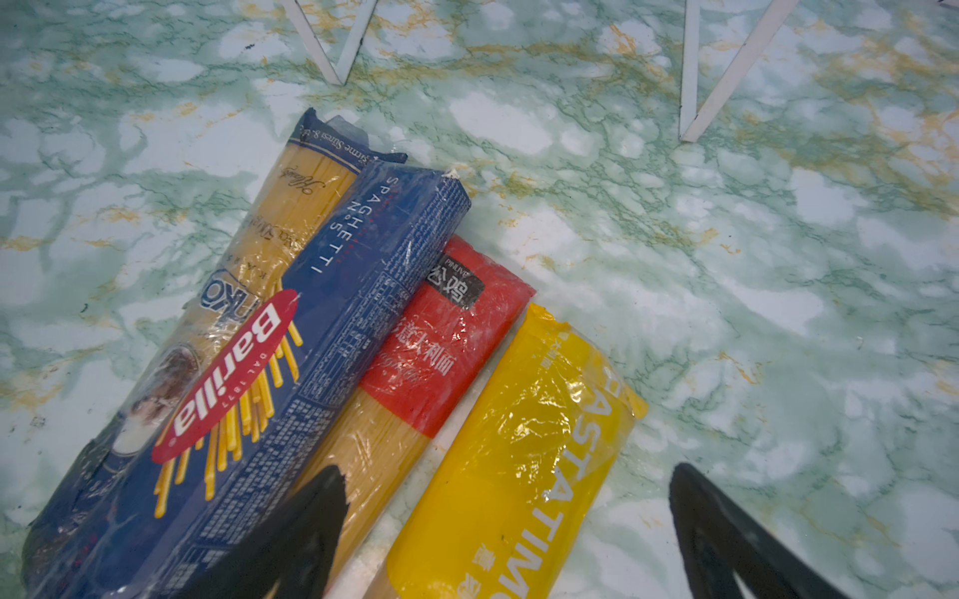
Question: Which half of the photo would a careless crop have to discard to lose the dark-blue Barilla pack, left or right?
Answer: left

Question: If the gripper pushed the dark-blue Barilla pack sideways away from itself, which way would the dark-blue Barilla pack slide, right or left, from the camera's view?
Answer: left

